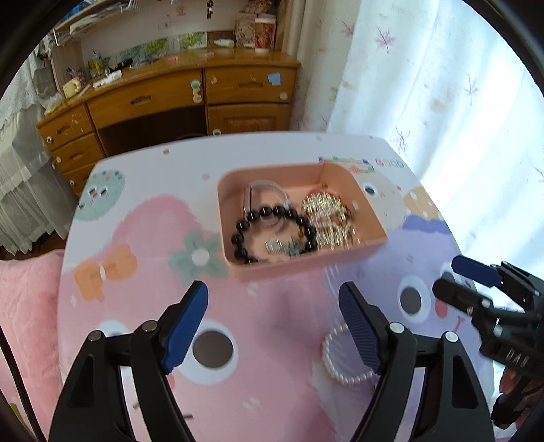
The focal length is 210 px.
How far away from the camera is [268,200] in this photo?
0.920 feet

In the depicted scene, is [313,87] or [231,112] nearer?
[313,87]

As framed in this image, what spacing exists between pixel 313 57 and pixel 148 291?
2.507 feet

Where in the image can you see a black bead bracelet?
(242, 225)

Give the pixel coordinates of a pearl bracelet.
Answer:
(331, 353)

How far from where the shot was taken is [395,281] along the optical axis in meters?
0.234

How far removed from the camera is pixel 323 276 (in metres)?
0.231

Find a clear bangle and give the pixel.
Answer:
(265, 186)

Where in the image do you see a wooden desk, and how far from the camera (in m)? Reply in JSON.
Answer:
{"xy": [190, 95], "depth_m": 0.601}

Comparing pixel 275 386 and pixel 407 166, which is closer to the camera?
pixel 275 386

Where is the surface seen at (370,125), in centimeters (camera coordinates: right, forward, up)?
(26.0, 45.5, 27.7)

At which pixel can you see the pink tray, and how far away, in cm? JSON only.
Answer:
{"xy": [343, 253], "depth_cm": 21.0}

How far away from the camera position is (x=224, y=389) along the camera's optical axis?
156mm

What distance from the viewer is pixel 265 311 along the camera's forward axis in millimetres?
205

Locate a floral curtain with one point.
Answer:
[424, 85]

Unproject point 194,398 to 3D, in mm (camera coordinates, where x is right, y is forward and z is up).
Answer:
(-75, 145, -165)

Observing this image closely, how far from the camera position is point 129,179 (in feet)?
0.938

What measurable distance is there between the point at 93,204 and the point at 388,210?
48.9 cm

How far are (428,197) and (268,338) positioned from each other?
1.308 feet

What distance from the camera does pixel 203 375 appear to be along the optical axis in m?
0.161

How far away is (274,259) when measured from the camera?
0.236 metres

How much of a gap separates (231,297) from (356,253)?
143 mm

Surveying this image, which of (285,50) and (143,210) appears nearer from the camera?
(143,210)
